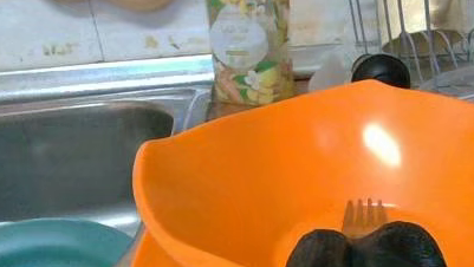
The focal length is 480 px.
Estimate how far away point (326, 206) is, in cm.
27.0
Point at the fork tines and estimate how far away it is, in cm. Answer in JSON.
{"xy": [367, 212], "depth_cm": 26.4}
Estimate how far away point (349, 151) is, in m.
0.28
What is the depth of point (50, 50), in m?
0.57
